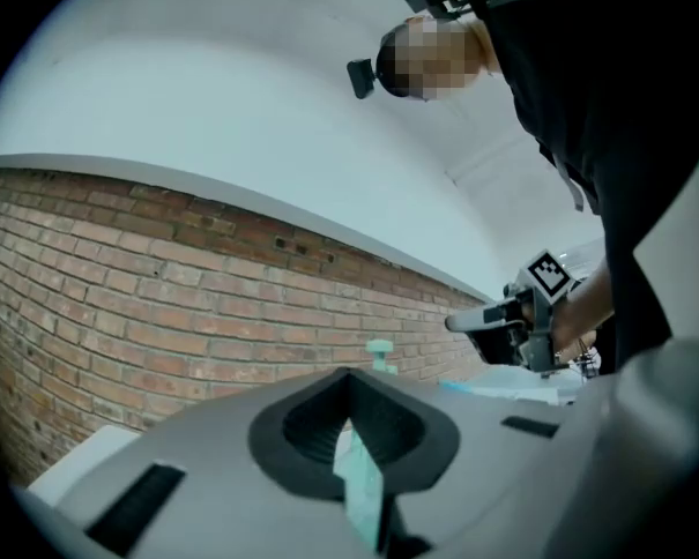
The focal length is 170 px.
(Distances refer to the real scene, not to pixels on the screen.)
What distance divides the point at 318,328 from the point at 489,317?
1.558ft

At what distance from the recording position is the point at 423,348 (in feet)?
2.68

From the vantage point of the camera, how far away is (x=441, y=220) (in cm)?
103.2

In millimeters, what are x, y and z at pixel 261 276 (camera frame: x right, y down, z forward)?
(-263, -9, 492)

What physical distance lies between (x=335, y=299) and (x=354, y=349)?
0.629 feet

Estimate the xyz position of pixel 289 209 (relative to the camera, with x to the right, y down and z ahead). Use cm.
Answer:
(-17.5, -20.5, 47.6)

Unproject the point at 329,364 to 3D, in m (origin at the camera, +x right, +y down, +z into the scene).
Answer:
(-0.065, 0.278, 0.533)

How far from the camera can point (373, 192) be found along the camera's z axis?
0.68m

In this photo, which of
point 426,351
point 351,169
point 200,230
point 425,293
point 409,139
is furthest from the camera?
point 409,139

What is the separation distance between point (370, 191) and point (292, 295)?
509 mm

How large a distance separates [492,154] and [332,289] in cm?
226.9

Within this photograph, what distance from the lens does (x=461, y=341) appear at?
3.560 ft

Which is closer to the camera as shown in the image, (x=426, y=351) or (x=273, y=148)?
(x=273, y=148)

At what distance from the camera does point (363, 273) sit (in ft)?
2.37

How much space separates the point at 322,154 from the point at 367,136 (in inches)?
18.12

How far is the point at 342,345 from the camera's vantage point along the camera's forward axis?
1.894ft

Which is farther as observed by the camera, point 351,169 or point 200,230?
point 351,169

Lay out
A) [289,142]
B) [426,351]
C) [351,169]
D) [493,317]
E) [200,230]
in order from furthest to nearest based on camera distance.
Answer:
[426,351] > [351,169] > [289,142] > [200,230] > [493,317]

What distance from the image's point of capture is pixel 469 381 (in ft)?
3.25

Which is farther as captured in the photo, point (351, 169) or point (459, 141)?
point (459, 141)

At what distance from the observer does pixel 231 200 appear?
1.391 feet

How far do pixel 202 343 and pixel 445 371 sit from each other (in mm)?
1154

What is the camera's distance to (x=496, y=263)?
5.611 ft
